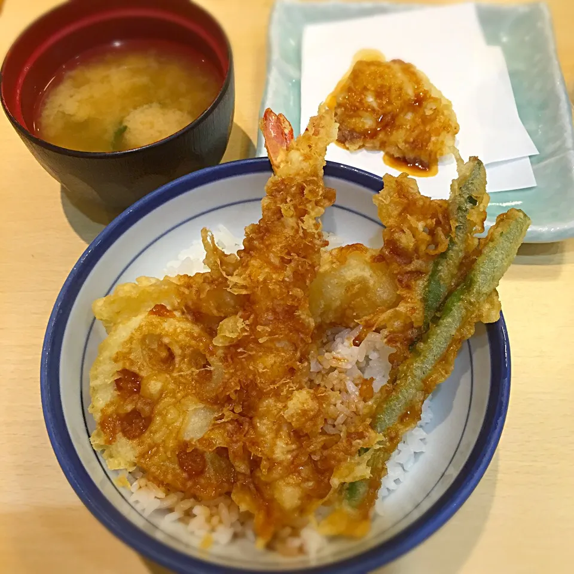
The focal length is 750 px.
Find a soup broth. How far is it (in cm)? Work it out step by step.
Position in the image: (125, 96)
Edges: (36, 119), (219, 73)
Apparent span = sqrt((219 - 36)^2 + (119 - 73)^2) = 189 px
Actual span ≈ 8.6 cm
Depth = focal length * actual span / apparent span = 750 * 8.6 / 189 = 34.1 cm
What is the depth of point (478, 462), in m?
0.260
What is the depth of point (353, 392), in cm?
29.6
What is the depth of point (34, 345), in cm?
32.6
